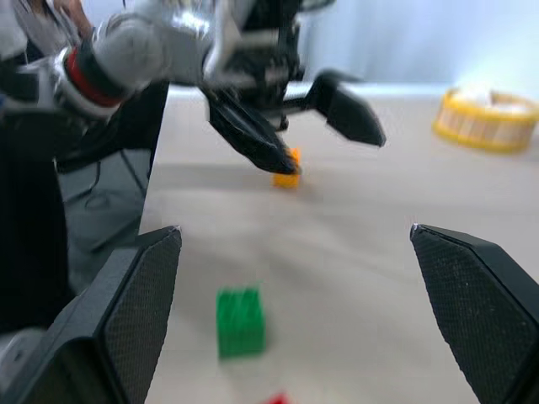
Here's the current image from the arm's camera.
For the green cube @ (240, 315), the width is 3.0 cm.
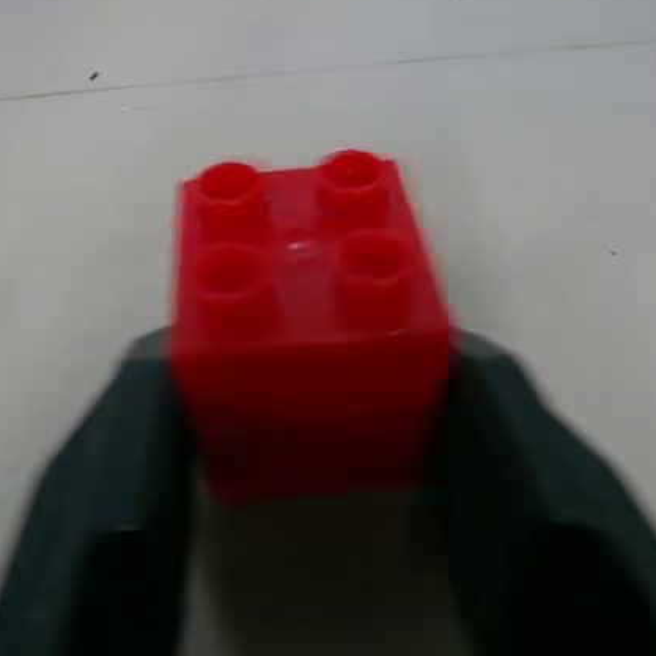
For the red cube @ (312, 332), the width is 3.1 cm.
